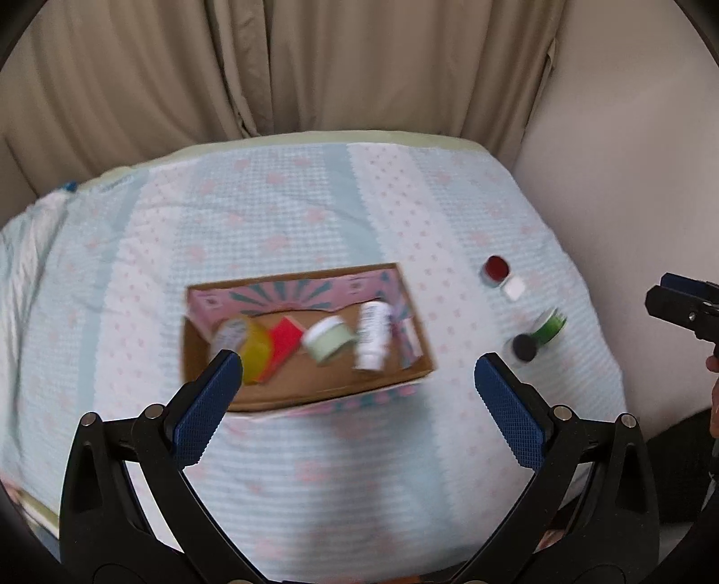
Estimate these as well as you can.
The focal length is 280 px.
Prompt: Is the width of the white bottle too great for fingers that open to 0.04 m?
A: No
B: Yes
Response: B

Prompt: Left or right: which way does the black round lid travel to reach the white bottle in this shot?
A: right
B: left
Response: B

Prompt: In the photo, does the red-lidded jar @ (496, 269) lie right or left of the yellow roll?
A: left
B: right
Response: B

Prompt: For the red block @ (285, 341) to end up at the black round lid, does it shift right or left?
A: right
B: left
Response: A

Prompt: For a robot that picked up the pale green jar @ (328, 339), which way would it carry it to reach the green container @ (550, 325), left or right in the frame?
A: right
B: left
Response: A

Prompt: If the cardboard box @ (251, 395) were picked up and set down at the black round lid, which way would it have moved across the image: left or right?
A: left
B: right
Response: B

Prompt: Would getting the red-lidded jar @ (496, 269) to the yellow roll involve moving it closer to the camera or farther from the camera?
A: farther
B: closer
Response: B

